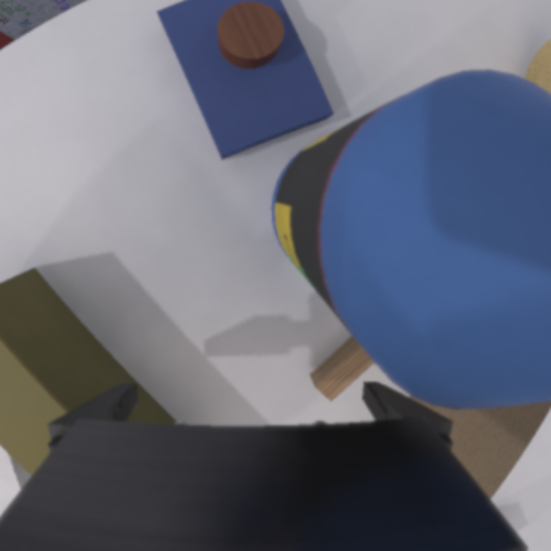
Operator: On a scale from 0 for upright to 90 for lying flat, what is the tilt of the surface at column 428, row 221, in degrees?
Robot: approx. 31°
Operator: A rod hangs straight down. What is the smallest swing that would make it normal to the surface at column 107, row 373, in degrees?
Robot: approx. 90°
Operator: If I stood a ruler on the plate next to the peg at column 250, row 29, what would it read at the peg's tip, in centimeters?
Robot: approx. 1.4 centimeters
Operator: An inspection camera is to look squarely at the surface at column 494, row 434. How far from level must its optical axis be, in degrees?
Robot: approx. 0°
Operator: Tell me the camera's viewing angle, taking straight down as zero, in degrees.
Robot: approx. 13°
